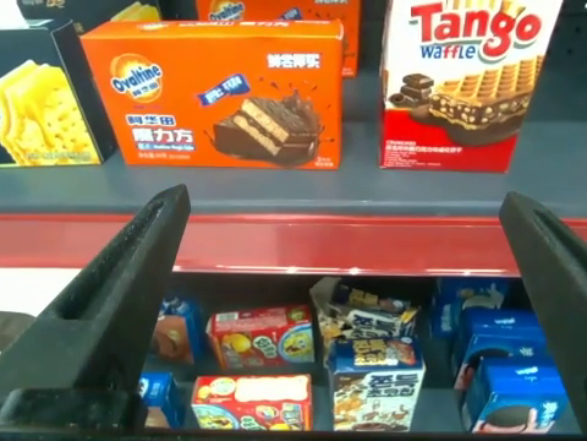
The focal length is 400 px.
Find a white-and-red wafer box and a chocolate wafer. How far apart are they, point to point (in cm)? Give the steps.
White-and-red wafer box: pixel (459, 80), depth ≈ 26.6 cm
Chocolate wafer: pixel (221, 91), depth ≈ 28.1 cm
Offset across the image ≈ 16.0 cm
Depth offset = 28.1 - 26.6 = 1.5 cm
Total distance = sqrt(offset across the image^2 + depth offset^2) = sqrt(16.0^2 + 1.5^2) = 16.1 cm
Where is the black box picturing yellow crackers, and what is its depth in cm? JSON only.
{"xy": [1, 99], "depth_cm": 30.4}
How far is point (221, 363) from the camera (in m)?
0.65
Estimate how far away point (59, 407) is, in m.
0.06
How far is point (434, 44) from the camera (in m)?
0.25
